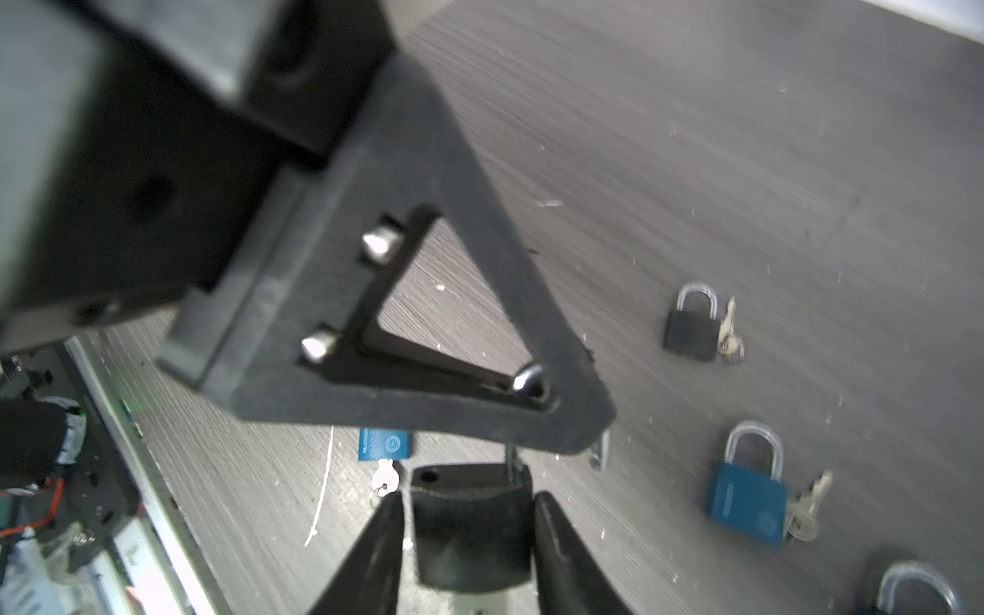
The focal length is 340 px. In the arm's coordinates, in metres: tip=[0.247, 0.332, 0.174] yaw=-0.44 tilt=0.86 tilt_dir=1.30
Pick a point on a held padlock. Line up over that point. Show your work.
Held padlock: at (472, 531)
Going straight down, the gripper lands at: (466, 507)
Offset right in the image ≈ 0.003 m
Offset up in the image ≈ -0.004 m
Image right, in the arm's axes = (cos(yaw), sin(yaw)) = (cos(-0.44), sin(-0.44)) = (0.905, -0.426)
Image up, in the arm's axes = (-sin(yaw), cos(yaw)) = (0.426, 0.905)
Move = offset right × image right + offset up × image up = 0.003 × (0.905, -0.426) + (-0.004) × (0.426, 0.905) = (0.001, -0.005) m
Target = tip + move = (0.247, 0.332) + (0.001, -0.005) = (0.248, 0.327) m
Length of the move = √(0.001² + (-0.005)²) = 0.005 m
Lined up before the move (within 0.02 m)? 0.005 < 0.02, so yes
